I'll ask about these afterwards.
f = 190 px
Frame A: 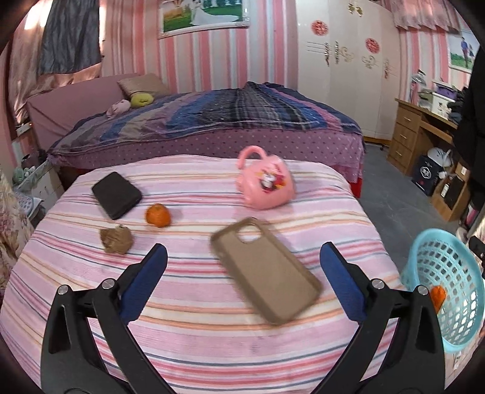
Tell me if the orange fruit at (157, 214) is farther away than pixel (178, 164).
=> no
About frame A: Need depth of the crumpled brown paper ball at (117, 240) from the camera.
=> Depth: 0.210 m.
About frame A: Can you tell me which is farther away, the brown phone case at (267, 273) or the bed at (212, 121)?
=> The bed.
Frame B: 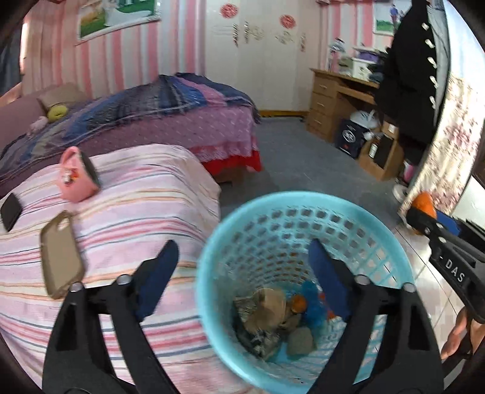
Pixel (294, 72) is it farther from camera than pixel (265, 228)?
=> yes
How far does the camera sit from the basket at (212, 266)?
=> Depth: 0.168 m.
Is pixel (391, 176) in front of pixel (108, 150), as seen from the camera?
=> no
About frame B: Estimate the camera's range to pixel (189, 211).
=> Its depth is about 0.258 m.
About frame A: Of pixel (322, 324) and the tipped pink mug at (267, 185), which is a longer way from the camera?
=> The tipped pink mug at (267, 185) is deeper.
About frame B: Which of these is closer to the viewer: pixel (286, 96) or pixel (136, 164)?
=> Pixel (136, 164), I think.
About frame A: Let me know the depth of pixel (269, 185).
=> I'd estimate 0.261 m.
